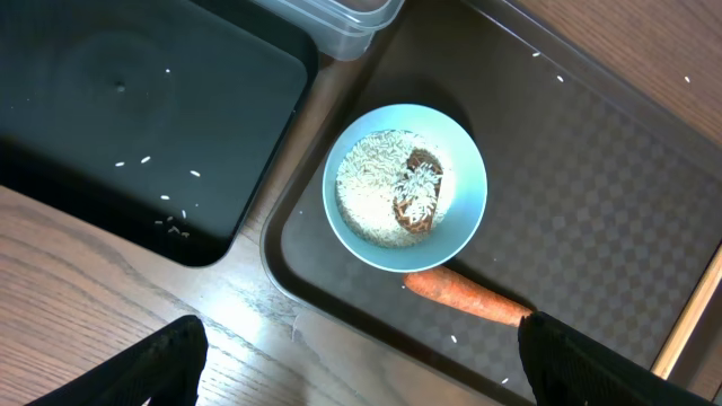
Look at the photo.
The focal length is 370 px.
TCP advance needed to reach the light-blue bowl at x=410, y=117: 21 cm.
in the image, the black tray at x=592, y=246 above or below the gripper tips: Above.
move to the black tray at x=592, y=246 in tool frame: 21 cm to the right / 11 cm down / 21 cm forward.
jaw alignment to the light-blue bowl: 4 cm to the right / 1 cm up.
